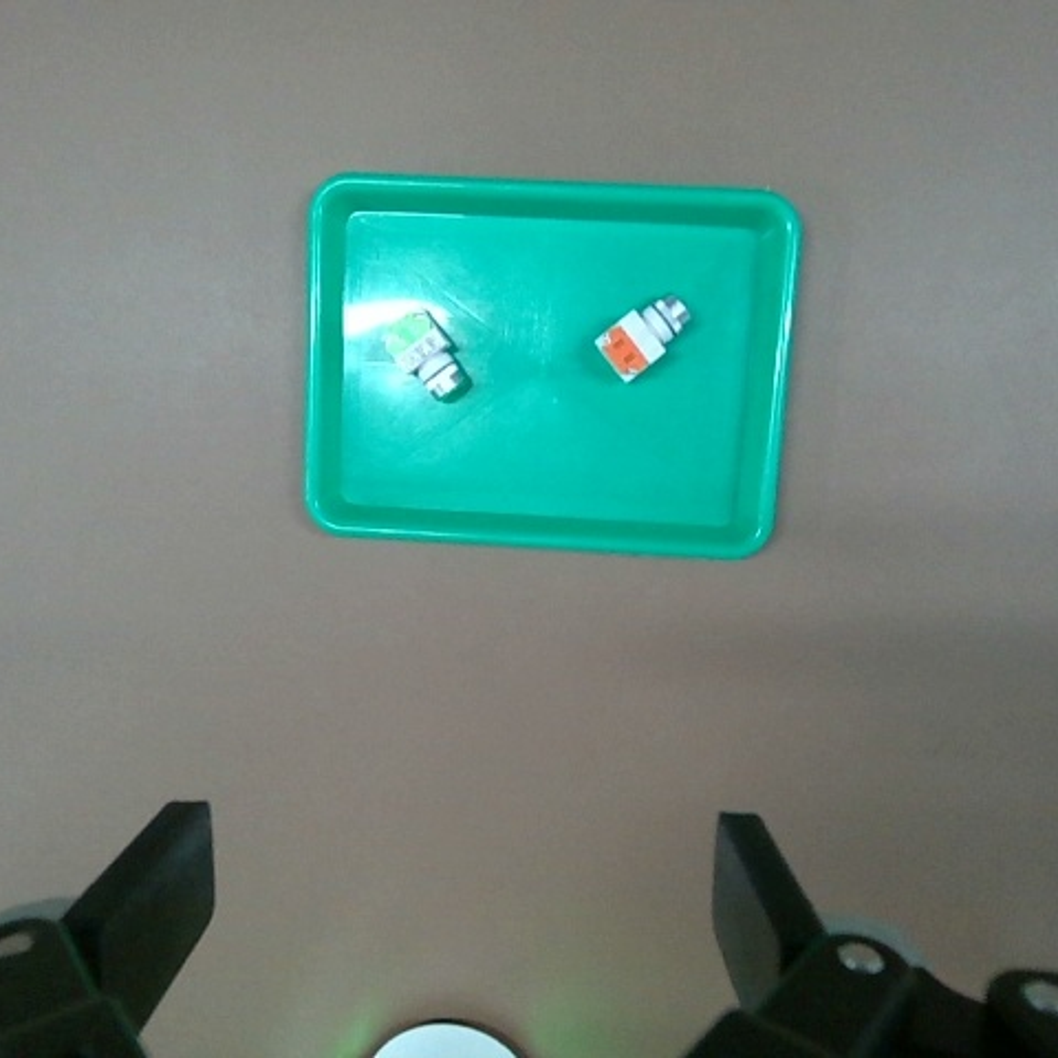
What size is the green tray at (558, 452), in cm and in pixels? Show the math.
Physical span ≈ 33.8 cm
Edges: (308, 355), (786, 376)
Span in pixels = √((786 − 308)² + (376 − 355)²) = 478 px
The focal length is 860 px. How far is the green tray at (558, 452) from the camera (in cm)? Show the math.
Distance from the camera = focal length × physical span / span in pixels = 860 × 33.8 / 478 = 60.8 cm
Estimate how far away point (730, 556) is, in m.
0.61
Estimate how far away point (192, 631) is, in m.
0.66
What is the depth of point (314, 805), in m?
0.68
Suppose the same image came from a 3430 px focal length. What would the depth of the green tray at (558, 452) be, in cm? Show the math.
Distance from the camera = focal length × physical span / span in pixels = 3430 × 33.8 / 478 = 242.5 cm
